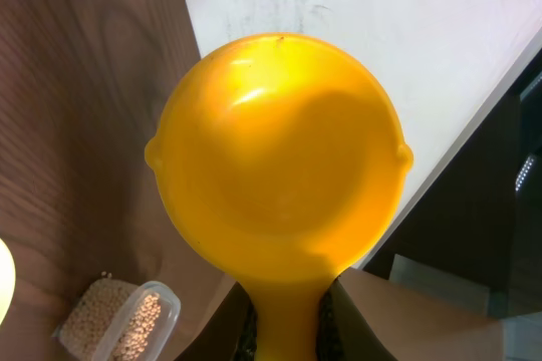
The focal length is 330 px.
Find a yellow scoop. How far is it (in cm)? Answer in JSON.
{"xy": [279, 154], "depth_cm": 9.5}
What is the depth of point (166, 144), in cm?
8.3
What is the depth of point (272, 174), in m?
0.09
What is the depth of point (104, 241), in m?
0.39
